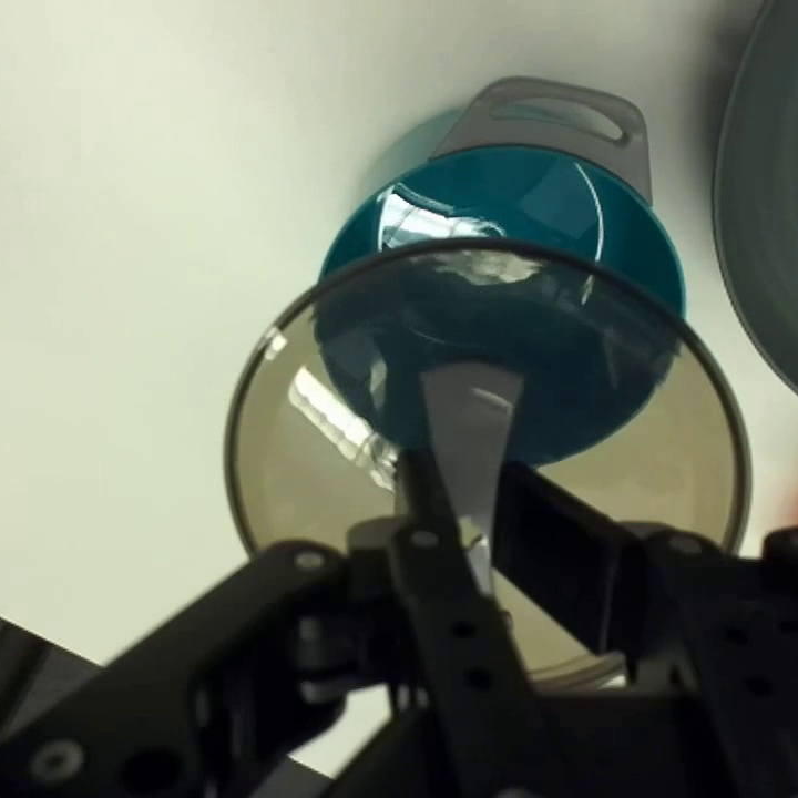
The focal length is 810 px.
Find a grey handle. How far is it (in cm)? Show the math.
Location: (486, 129)
Opposite edges: (463, 113), (647, 151)
Apparent span = √((647 - 463)² + (151 - 113)²) = 188 px
Physical span ≈ 5.1 cm
Depth = focal length · physical span / apparent span = 810 · 5.1 / 188 = 22.0 cm
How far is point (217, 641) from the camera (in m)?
0.10
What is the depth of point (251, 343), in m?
0.37
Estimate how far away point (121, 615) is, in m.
0.49
